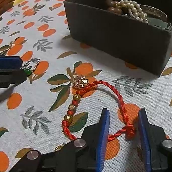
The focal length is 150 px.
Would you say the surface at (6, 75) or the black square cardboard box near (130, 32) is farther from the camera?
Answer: That's the surface at (6, 75).
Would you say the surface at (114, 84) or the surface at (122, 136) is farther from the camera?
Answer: That's the surface at (114, 84).
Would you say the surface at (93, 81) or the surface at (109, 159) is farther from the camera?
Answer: That's the surface at (93, 81).
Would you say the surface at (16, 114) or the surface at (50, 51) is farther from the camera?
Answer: That's the surface at (50, 51).
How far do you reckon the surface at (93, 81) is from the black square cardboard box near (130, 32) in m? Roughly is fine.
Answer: The distance is about 0.06 meters.
